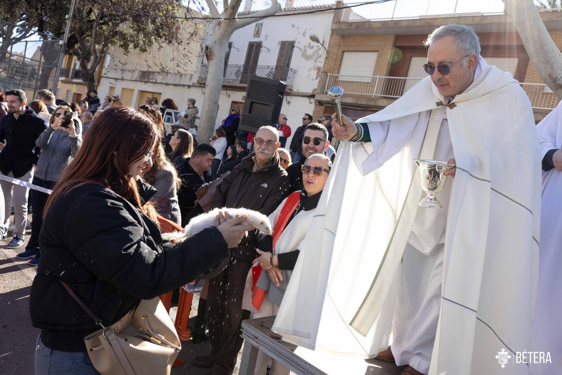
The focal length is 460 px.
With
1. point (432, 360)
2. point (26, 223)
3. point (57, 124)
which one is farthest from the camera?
point (26, 223)

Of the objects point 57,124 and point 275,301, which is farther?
point 57,124

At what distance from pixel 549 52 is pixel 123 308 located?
8237 mm

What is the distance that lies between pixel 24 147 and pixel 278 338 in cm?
562

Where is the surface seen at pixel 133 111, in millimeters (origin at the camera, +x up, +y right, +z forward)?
(352, -688, 2139)

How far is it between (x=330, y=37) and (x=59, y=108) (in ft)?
57.7

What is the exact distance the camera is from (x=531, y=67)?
1698cm

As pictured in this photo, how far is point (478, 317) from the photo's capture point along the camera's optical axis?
2520 millimetres

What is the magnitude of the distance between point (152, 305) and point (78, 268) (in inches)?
17.7

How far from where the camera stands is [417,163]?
264 centimetres

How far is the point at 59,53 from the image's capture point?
48.9 ft

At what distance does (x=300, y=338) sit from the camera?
2771 millimetres

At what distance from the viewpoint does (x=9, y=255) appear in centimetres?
630

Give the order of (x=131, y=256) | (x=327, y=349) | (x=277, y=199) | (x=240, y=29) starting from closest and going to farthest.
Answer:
(x=131, y=256)
(x=327, y=349)
(x=277, y=199)
(x=240, y=29)

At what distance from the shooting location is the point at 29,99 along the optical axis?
14.1 metres

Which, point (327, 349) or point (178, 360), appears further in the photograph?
point (178, 360)

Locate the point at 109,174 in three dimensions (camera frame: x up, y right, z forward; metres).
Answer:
(0.06, -0.77, 2.05)

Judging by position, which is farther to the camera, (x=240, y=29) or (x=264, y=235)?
(x=240, y=29)

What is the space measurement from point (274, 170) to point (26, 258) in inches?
155

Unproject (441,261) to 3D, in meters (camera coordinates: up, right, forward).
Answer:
(-0.45, 0.98, 2.79)

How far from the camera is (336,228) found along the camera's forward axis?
2773 mm

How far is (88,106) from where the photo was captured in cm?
1628

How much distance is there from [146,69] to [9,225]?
1011 inches
